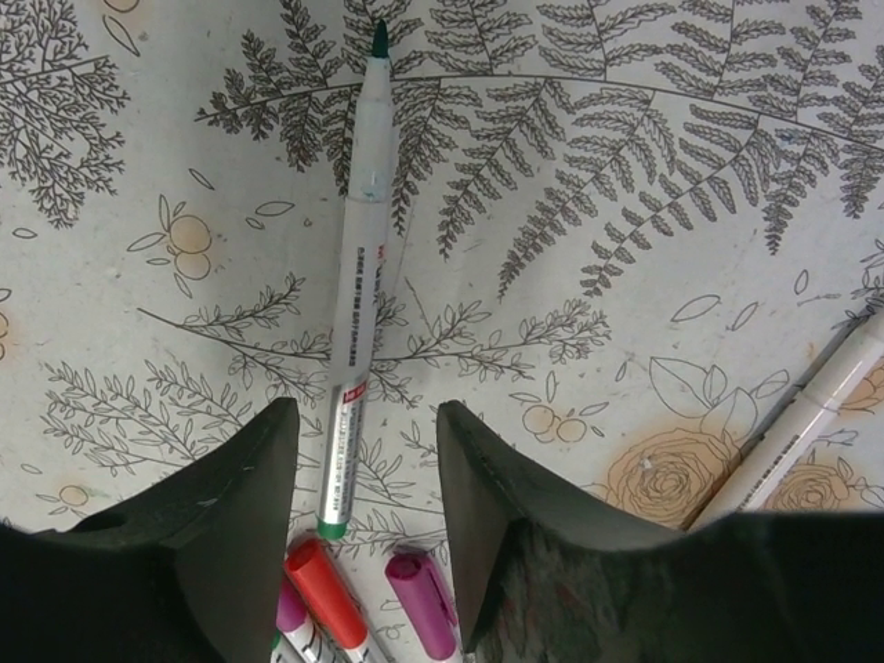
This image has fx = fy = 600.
Q1. Give me the range from the camera to the whitish uncapped pen at [359, 292]. Answer in cm. Leave out the unit.
A1. 14.3

Q2. Give me the range from the camera to the red cap at [326, 587]. Answer in cm. Leave out the unit.
A2. 18.4

Q3. Give me the range from the camera to the magenta cap at [420, 594]. Answer in cm. Leave out the unit.
A3. 18.4

Q4. Give me the range from the camera to the white barrel at [815, 402]. Answer in cm. Leave out the unit.
A4. 15.7

Q5. Is the magenta cap at [420, 594] sitting left or right of the fingertips?
A5. right

Q6. What's the left-right separation from the fingertips to the red cap at [326, 587]? Answer in cm. Leave out the unit. Count right as positive.
A6. -1.3

